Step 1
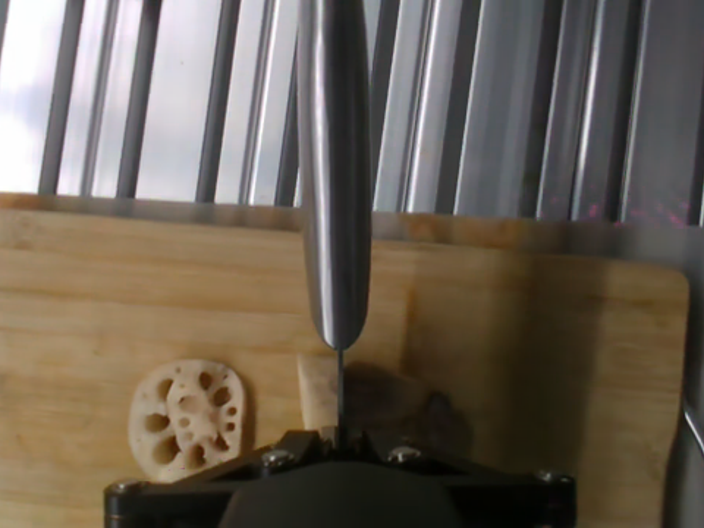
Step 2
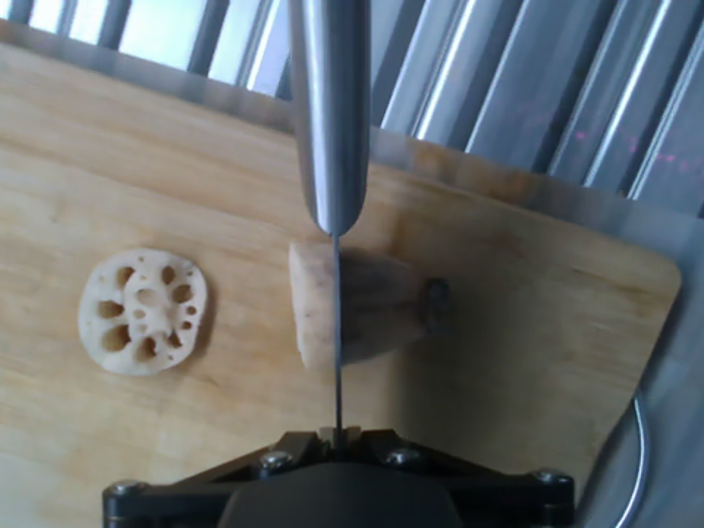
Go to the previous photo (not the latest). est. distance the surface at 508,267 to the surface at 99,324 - 19 centimetres
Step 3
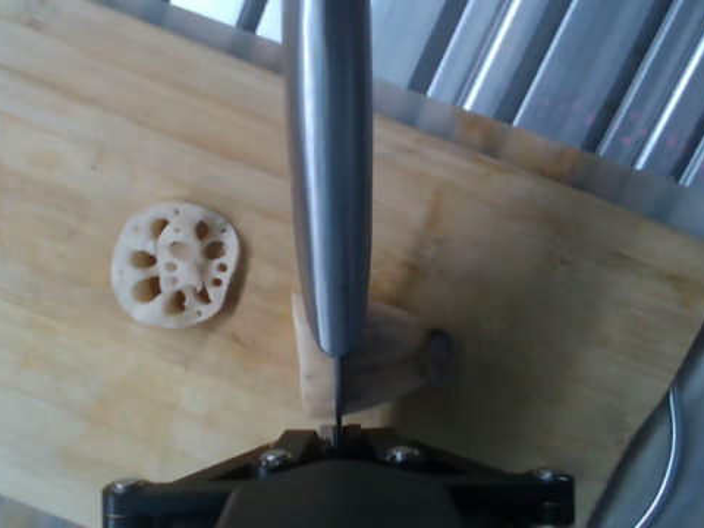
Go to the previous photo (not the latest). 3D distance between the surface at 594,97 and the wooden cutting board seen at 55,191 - 24 centimetres
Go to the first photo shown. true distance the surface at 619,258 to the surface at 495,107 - 9 centimetres
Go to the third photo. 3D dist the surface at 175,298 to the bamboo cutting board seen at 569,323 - 17 centimetres
